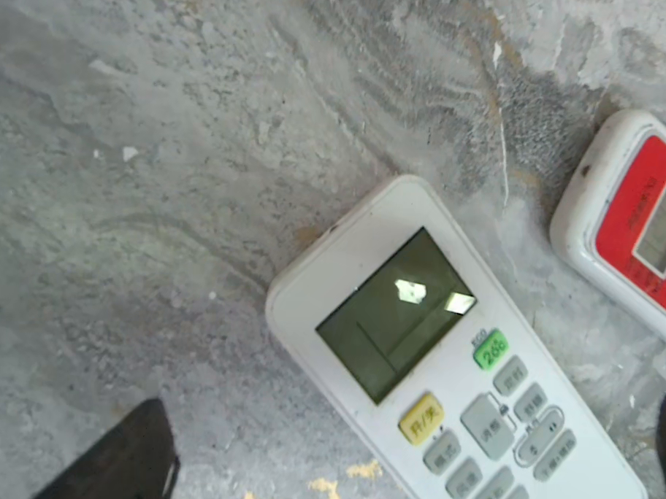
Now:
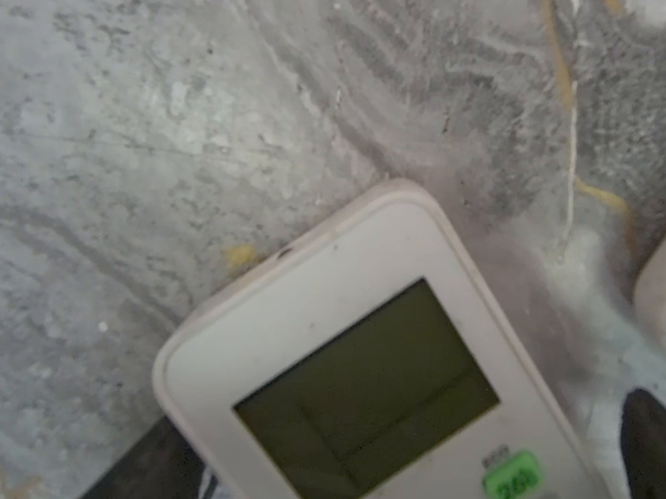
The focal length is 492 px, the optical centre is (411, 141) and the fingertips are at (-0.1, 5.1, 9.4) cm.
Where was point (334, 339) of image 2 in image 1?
[373, 274]
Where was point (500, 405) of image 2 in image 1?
[477, 302]
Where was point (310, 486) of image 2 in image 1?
[367, 378]
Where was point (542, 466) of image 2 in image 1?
[507, 338]
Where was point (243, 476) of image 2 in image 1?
[325, 377]
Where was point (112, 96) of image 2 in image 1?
[220, 134]
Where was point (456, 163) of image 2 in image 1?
[436, 162]
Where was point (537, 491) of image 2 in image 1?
[506, 355]
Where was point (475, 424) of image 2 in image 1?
[463, 318]
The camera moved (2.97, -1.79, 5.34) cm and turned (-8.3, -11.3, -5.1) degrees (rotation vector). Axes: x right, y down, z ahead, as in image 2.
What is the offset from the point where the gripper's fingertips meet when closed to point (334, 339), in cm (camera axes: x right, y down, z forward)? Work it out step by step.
In image 1: (373, 274)
Lens distortion: small
Without the rotation = (373, 274) rotated by (8.3, 11.3, 5.1) degrees = (462, 200)
Parallax in y = 200 − 339 = -139 px
Pixels from centre = 200 − 141 = 59 px
Depth = (focal length × move down − pixels from centre × move ahead) / parallax = (492 × (-1.79) − 59 × 5.34) / (-139) = (-880.68 − 315.06) / (-139) = -1195.74 / (-139) = 8.6 cm
Right of the camera ≈ -1.4 cm
Down from the camera ≈ 3.2 cm
From the fingertips = (right, down, depth) − fingertips = (-1.4, 3.2, 8.6) − (-0.1, 5.1, 9.4) = (-1.3, -1.9, -0.8) cm
Between the fingers? no
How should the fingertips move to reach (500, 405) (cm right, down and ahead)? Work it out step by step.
In image 1: (477, 302)
Lens distortion: small
Without the rotation = (477, 302) rotated by (8.3, 11.3, 5.1) degrees = (563, 241)
Parallax in y = 241 − 405 = -164 px
Pixels from centre = 241 − 141 = 100 px
Depth = (focal length × move down − pixels from centre × move ahead) / parallax = (492 × (-1.79) − 100 × 5.34) / (-164) = (-880.68 − 534) / (-164) = -1414.68 / (-164) = 8.6 cm
Right of the camera ≈ 1.6 cm
Down from the camera ≈ 4.3 cm
From the fingertips = (right, down, depth) − fingertips = (1.6, 4.3, 8.6) − (-0.1, 5.1, 9.4) = (1.7, -0.8, -0.8) cm
Between the fingers? maybe
